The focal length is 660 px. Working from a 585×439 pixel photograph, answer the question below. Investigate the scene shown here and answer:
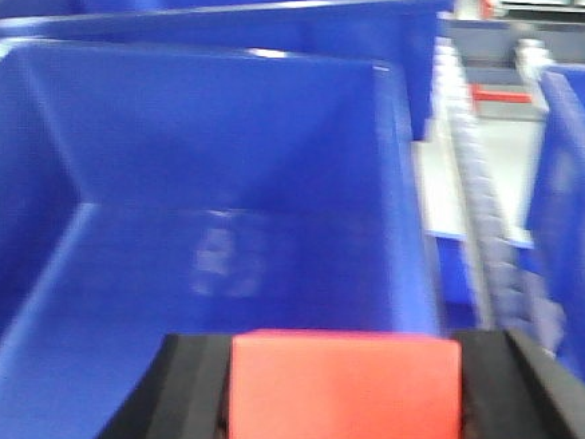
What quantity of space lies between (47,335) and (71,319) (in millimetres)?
23

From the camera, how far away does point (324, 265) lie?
0.61 m

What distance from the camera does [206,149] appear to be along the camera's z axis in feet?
2.10

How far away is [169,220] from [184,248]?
0.05 m

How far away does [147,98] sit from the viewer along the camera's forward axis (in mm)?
613

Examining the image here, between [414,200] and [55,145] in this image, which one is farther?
[55,145]

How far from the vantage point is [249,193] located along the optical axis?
0.66m

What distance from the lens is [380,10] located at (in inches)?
24.26

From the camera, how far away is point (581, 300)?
506mm

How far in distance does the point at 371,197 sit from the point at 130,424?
56.3cm

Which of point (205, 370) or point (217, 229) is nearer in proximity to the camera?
point (205, 370)

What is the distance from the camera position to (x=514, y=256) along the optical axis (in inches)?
25.03

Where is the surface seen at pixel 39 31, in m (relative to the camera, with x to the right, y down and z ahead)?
(-0.230, -0.172, 0.620)

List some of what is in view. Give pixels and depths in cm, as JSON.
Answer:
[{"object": "blue crate", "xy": [352, 165], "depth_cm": 63.2}, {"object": "red cube", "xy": [344, 426], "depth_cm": 9.5}]

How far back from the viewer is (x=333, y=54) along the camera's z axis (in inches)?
25.16

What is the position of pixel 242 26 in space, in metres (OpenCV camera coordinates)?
(-0.046, -0.183, 0.625)

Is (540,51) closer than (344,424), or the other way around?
(344,424)

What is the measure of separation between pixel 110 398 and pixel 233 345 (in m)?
0.42
